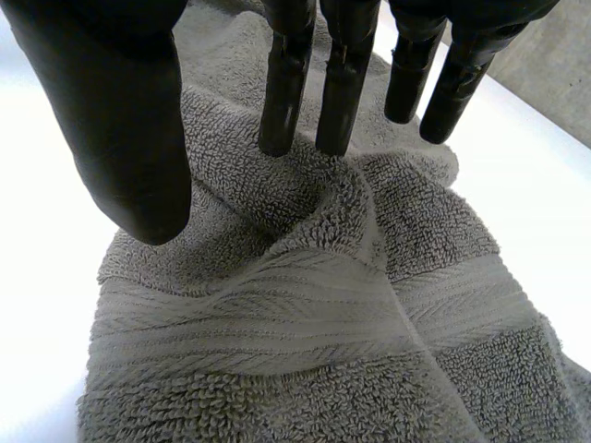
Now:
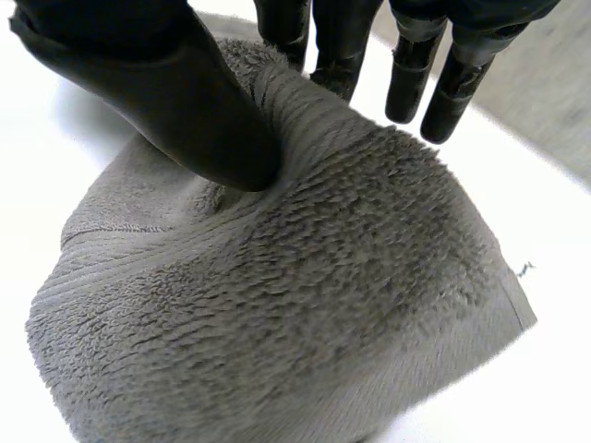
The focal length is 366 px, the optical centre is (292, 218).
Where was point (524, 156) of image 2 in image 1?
[583, 156]
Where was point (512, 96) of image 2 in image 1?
[569, 92]
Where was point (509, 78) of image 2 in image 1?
[567, 72]
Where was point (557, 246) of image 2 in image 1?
out of view
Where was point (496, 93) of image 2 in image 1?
[550, 88]
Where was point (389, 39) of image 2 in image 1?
hidden
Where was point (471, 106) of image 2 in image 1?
[521, 101]
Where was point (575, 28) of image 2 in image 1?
out of view
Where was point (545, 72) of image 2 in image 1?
out of view
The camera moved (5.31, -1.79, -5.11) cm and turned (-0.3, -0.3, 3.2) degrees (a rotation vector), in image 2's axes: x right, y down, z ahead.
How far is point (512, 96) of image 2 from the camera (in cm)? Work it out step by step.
Match in image 1: (569, 92)
Lens distortion: small
Corrected for the turn = (569, 92) rotated by (0.3, 0.3, -3.2) degrees = (565, 74)
Parallax in x = 565 - 512 = 53 px
Pixels from centre = 565 - 292 = 273 px
Depth = (focal length * move right - pixels from centre * move ahead) / parallax = (366 * 5.31 - 273 * (-5.11)) / 53 = (1943.46 - (-1395.03)) / 53 = 3338.49 / 53 = 63.0 cm
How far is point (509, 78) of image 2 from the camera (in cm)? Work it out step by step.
Match in image 1: (567, 72)
Lens distortion: small
Corrected for the turn = (567, 72) rotated by (0.3, 0.3, -3.2) degrees = (562, 54)
Parallax in x = 562 - 509 = 53 px
Pixels from centre = 562 - 292 = 270 px
Depth = (focal length * move right - pixels from centre * move ahead) / parallax = (366 * 5.31 - 270 * (-5.11)) / 53 = (1943.46 - (-1379.7)) / 53 = 3323.16 / 53 = 62.7 cm
